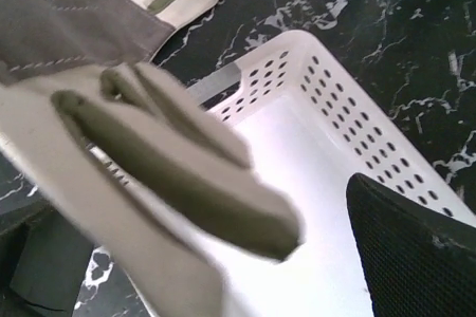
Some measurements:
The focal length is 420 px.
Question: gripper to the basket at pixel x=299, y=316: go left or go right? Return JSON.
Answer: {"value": "right"}

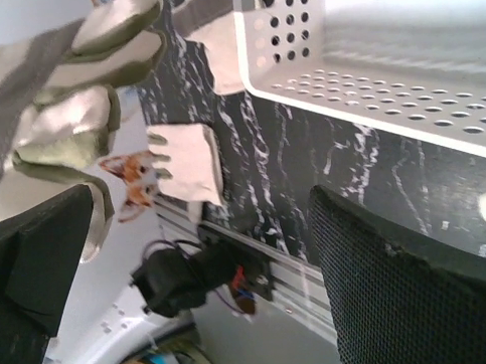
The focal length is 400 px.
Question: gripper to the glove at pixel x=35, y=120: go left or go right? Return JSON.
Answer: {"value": "left"}

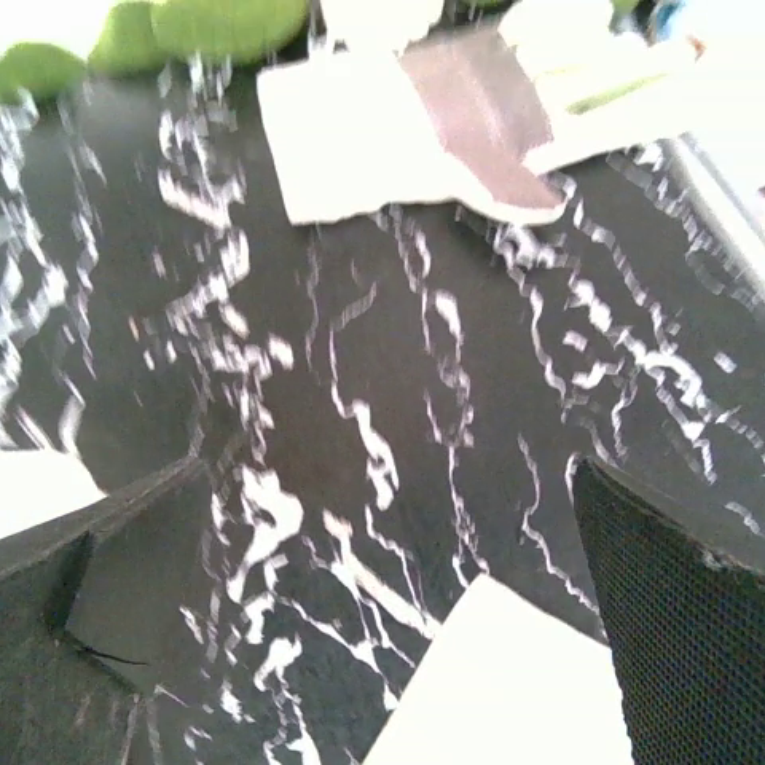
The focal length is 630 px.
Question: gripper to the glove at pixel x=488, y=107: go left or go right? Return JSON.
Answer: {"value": "right"}

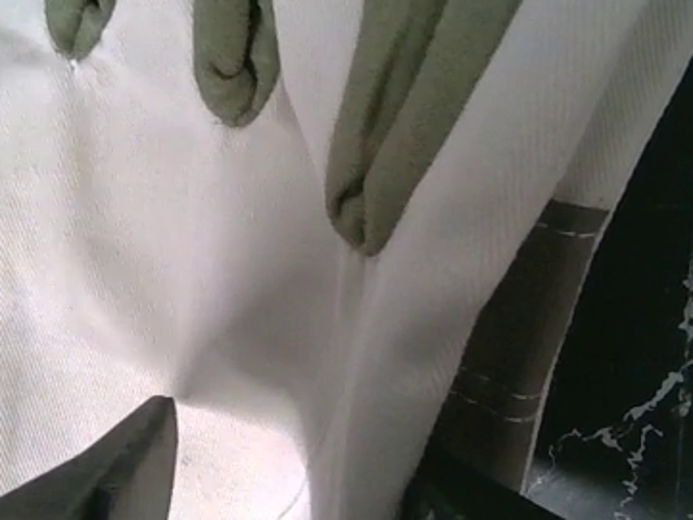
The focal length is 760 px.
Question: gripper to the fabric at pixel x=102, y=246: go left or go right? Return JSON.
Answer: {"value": "left"}

